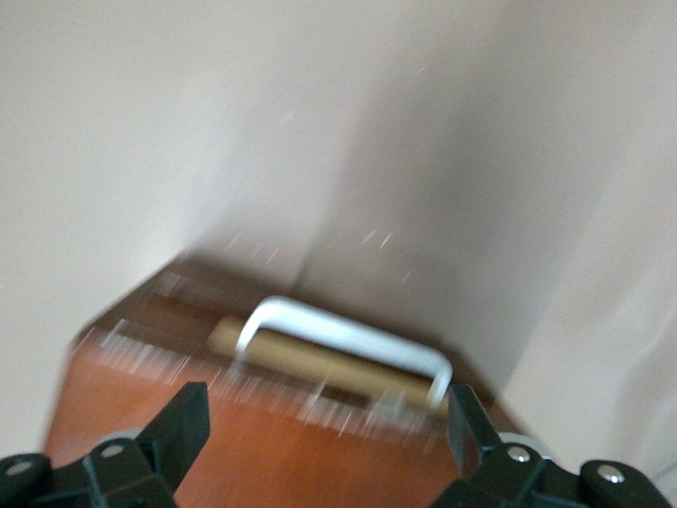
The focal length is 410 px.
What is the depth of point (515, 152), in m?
0.45
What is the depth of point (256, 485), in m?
0.26
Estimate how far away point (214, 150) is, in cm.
41.5
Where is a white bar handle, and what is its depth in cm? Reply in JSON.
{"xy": [282, 314], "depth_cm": 32.7}
